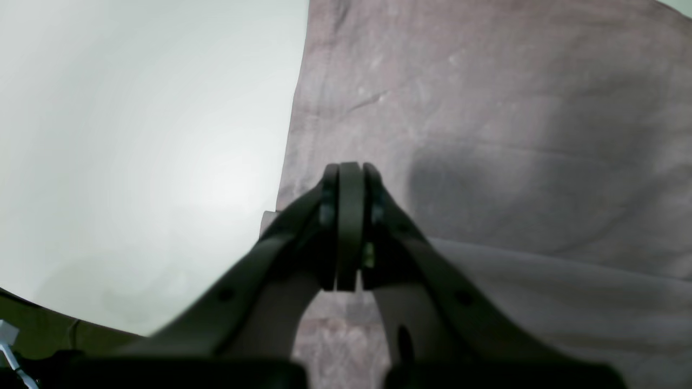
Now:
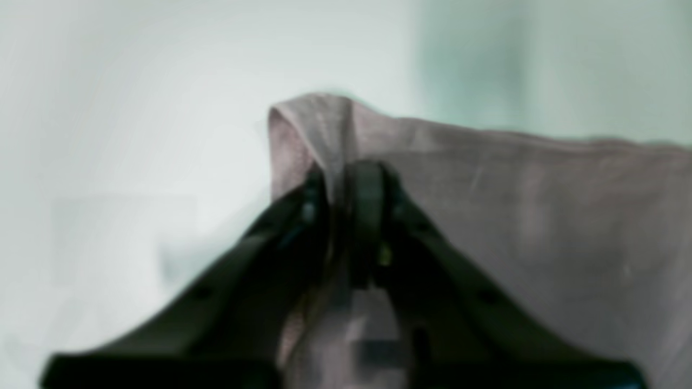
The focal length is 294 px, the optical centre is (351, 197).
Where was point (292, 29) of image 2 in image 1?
out of view
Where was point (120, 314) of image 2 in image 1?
[229, 54]
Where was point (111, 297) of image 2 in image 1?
[226, 42]
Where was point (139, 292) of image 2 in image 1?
[240, 41]
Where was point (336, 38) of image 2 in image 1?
out of view
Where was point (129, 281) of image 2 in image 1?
[236, 34]
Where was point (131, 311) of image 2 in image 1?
[234, 53]
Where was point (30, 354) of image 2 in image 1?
[179, 68]
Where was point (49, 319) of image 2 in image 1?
[192, 49]
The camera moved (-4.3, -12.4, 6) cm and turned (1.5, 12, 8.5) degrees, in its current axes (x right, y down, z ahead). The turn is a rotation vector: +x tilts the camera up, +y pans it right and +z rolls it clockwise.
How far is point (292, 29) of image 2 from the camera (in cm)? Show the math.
Match in image 1: out of view, so can't triangulate
Depth: about 12.2 cm
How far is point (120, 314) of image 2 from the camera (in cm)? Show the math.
Match in image 1: (229, 54)
Lens distortion: small
Without the rotation = (229, 54) rotated by (-1.5, -12, -8.5) degrees = (128, 72)
Disparity in y = 72 - 314 = -242 px
Pixels from centre = 72 - 197 = -125 px
Depth = (focal length * move down - pixels from centre * move ahead) / disparity = (294 * (-12.4) - (-125) * 6) / (-242) = (-3645.6 - (-750)) / (-242) = -2895.6 / (-242) = 12.0 cm
